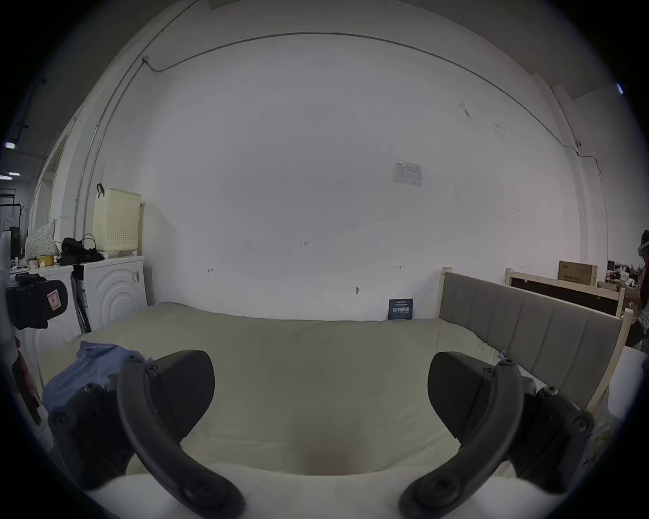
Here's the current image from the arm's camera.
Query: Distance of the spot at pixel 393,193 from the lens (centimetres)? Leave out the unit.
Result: 115.2
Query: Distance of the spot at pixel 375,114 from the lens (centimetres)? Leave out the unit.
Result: 110.6
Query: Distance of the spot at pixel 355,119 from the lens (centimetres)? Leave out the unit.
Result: 110.5
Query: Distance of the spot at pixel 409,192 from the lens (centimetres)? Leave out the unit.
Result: 115.4
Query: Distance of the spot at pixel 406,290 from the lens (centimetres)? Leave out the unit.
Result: 119.3
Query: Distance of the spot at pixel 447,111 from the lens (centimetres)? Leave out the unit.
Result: 111.0
